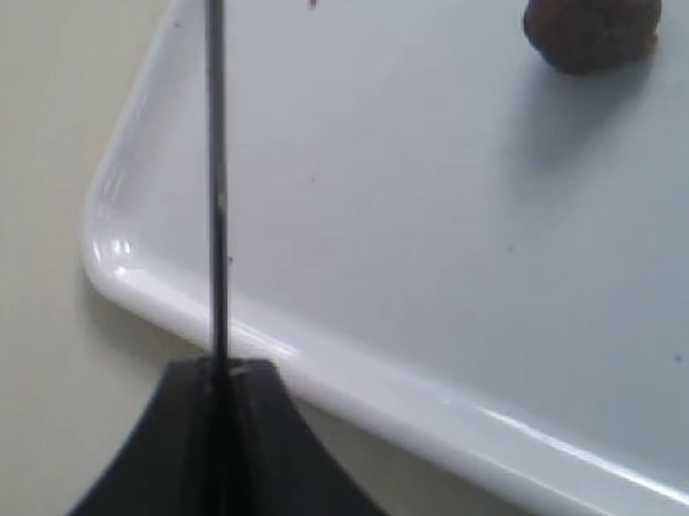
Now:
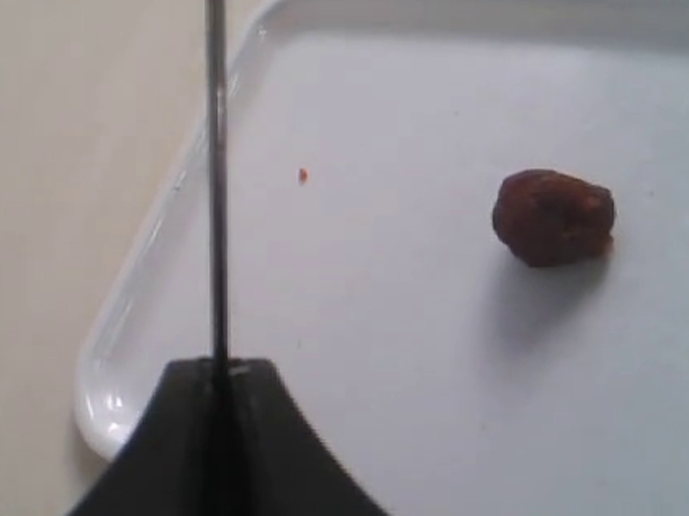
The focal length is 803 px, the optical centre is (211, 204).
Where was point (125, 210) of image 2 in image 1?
[122, 53]
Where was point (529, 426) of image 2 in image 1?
[560, 243]
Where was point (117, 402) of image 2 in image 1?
[125, 248]
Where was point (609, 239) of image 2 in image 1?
[653, 39]
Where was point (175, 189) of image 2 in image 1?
[175, 25]
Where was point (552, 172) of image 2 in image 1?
out of view
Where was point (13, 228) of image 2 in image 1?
[6, 81]
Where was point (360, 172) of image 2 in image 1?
out of view
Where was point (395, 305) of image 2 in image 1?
[414, 130]
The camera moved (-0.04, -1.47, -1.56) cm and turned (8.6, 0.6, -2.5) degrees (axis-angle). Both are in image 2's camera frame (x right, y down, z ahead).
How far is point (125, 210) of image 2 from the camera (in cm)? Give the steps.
Same point in image 1: (122, 53)
Lens distortion: small
With the camera's turn undone = (122, 53) rotated by (-8.6, -0.6, 2.5) degrees = (119, 171)
Parallax in y = 171 - 210 = -39 px
Pixels from centre = 171 - 204 = -33 px
Depth = (focal length * move down - pixels from centre * move ahead) / parallax = (803 * (-1.47) - (-33) * (-1.56)) / (-39) = (-1180.41 - 51.48) / (-39) = -1231.89 / (-39) = 31.6 cm
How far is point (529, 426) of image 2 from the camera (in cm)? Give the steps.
Same point in image 1: (560, 243)
Lens distortion: small
With the camera's turn undone = (560, 243) rotated by (-8.6, -0.6, 2.5) degrees = (552, 381)
Parallax in y = 381 - 426 = -45 px
Pixels from centre = 381 - 204 = 177 px
Depth = (focal length * move down - pixels from centre * move ahead) / parallax = (803 * (-1.47) - 177 * (-1.56)) / (-45) = (-1180.41 - (-276.12)) / (-45) = -904.29 / (-45) = 20.1 cm
